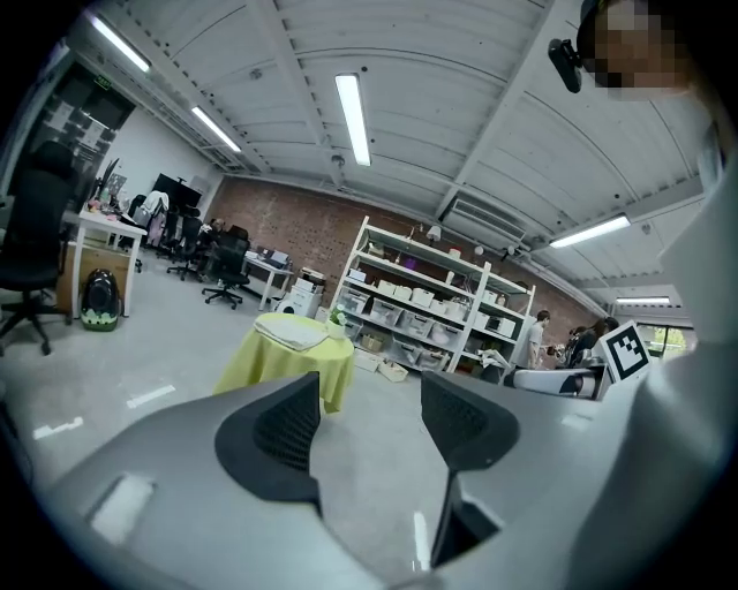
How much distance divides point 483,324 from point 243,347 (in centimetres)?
280.4

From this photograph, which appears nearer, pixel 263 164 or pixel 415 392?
pixel 415 392

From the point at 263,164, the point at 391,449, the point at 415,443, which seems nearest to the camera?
the point at 391,449

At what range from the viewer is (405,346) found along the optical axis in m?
2.243

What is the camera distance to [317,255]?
3.133 metres

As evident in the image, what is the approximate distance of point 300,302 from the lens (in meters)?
2.604

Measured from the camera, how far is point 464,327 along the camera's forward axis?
2353 mm

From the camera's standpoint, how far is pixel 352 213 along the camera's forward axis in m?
3.128

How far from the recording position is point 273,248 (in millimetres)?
3193

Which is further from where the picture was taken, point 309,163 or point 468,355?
point 309,163

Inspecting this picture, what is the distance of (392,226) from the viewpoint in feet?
10.083

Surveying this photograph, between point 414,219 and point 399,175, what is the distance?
2.812ft

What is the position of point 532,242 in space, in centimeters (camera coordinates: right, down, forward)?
(290.7, -89.1, 246.6)

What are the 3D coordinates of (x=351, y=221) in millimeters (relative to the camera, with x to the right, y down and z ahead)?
(-397, -1303, 3123)

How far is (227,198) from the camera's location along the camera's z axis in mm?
3353

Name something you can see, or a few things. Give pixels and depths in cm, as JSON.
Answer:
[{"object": "bag", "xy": [292, 332], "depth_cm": 70.8}]

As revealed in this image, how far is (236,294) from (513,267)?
5330mm

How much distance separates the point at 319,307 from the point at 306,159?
108.79 inches
